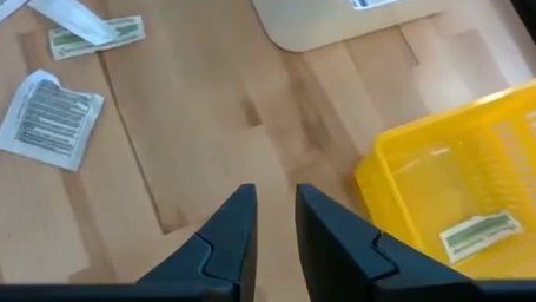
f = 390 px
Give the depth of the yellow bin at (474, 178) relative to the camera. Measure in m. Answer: The yellow bin at (474, 178) sits about 0.290 m away.
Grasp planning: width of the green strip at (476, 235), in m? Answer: 0.023 m
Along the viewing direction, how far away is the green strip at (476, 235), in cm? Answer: About 27.2 cm.
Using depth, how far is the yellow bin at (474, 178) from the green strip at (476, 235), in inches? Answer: It comes to 1.7 in.
